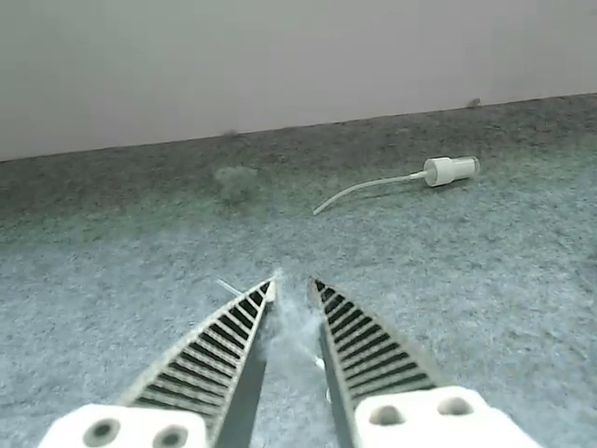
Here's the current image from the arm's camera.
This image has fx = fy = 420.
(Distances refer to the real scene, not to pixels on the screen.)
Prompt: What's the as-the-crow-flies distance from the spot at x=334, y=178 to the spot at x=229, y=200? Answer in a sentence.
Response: Measured point to point, the spot at x=334, y=178 and the spot at x=229, y=200 are 9.5cm apart.

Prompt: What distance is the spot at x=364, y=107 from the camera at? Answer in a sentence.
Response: The picture puts the spot at x=364, y=107 at a depth of 45.7cm.

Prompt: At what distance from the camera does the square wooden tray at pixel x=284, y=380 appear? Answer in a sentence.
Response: This photo doesn't show any square wooden tray.

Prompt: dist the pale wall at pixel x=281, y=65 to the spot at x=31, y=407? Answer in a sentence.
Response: The pale wall at pixel x=281, y=65 and the spot at x=31, y=407 sit about 34.8cm from each other.

